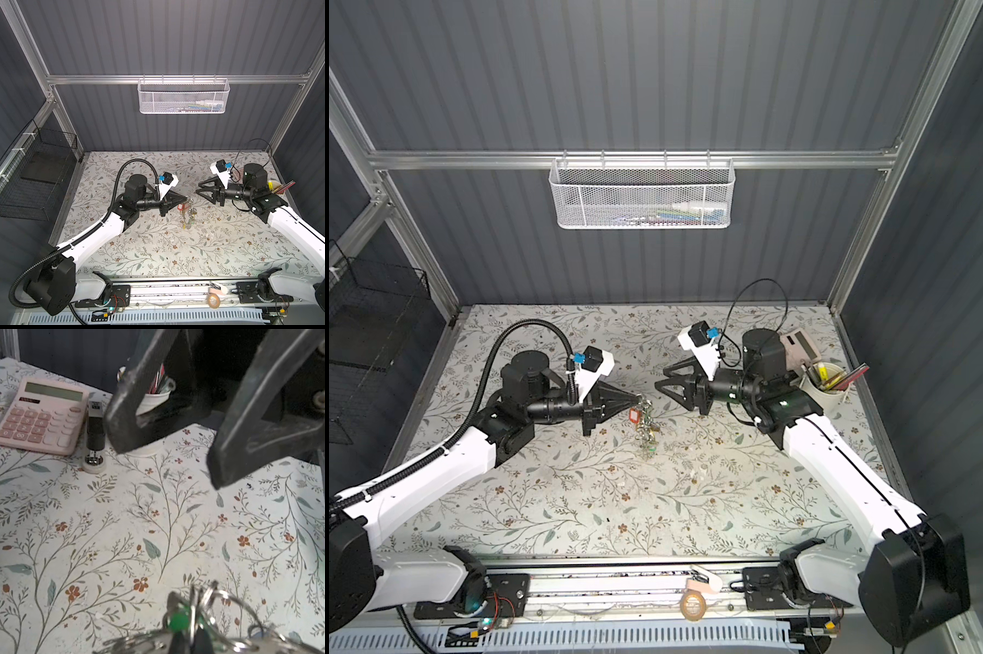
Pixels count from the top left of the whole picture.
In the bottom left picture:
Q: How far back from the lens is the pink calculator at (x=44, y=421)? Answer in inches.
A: 21.9
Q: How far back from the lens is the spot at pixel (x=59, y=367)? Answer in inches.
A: 29.8
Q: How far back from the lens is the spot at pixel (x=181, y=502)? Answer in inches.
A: 20.1
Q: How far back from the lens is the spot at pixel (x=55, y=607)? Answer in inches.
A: 14.6
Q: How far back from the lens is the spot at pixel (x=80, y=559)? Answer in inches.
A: 16.4
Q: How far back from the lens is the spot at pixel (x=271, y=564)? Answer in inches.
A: 18.0
